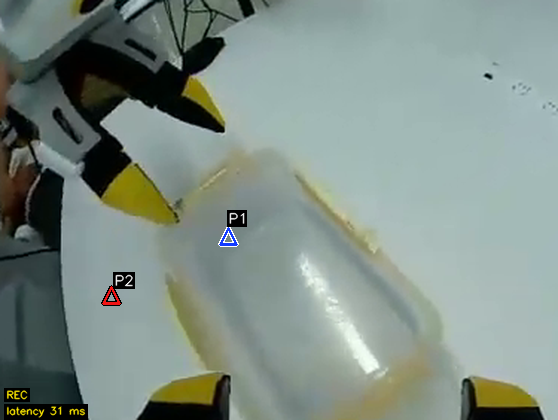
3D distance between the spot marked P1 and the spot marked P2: 16.1 cm
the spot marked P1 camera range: 28.3 cm
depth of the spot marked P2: 30.5 cm
